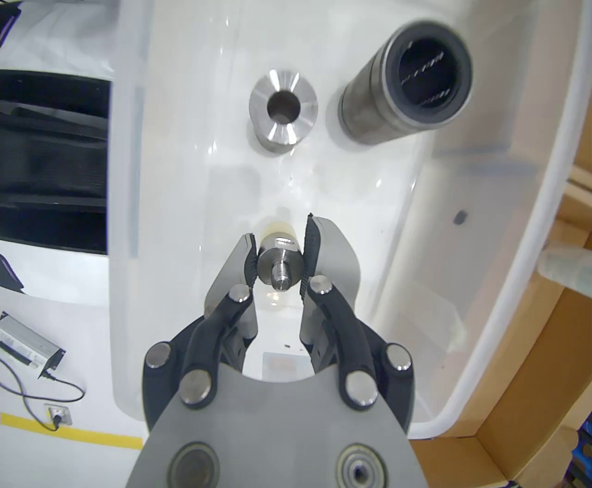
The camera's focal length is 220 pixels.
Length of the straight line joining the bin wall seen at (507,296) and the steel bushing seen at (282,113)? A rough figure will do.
0.16 meters
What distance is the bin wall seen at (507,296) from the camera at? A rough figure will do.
0.11 meters
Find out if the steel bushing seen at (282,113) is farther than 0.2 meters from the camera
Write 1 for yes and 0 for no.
0
